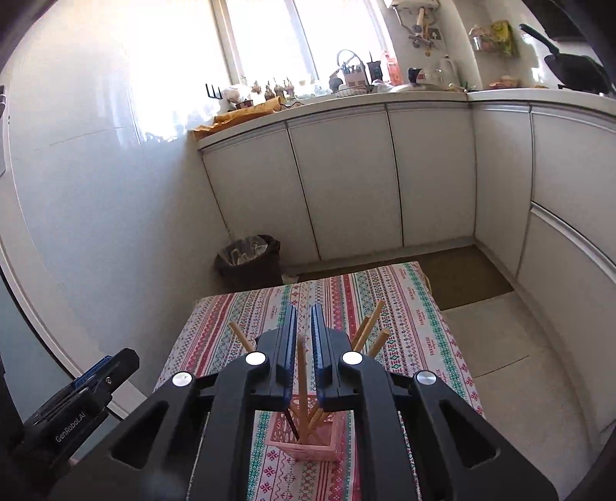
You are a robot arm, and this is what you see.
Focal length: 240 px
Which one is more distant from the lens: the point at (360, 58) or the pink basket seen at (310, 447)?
the point at (360, 58)
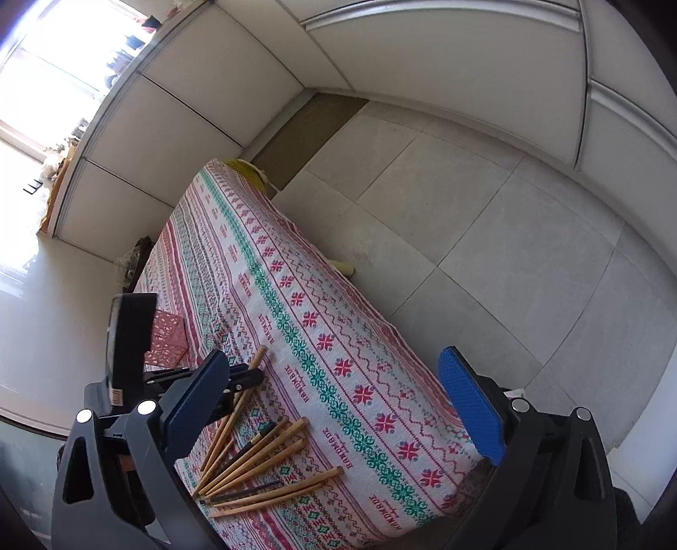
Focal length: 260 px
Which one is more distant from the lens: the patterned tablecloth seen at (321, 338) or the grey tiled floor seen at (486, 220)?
the grey tiled floor
